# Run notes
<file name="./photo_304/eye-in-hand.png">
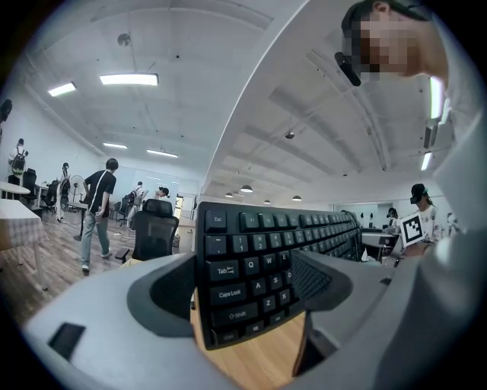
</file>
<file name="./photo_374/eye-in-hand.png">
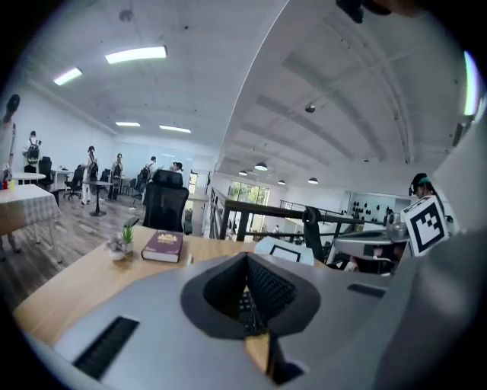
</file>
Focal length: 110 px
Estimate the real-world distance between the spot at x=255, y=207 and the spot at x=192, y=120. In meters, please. 4.99 m
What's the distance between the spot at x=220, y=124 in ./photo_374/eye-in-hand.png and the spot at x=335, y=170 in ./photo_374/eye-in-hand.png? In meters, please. 6.03 m
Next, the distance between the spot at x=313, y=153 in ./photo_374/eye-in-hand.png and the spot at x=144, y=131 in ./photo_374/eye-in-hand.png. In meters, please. 7.77 m
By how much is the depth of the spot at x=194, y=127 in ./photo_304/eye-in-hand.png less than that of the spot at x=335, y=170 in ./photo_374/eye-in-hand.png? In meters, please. 1.73 m
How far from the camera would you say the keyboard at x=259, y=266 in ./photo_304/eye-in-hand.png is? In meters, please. 0.10 m
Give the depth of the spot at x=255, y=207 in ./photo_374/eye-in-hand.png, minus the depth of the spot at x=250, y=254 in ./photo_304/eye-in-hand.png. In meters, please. 0.76 m
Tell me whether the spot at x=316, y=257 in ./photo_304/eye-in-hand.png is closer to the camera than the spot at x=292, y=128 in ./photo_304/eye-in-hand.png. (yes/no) yes
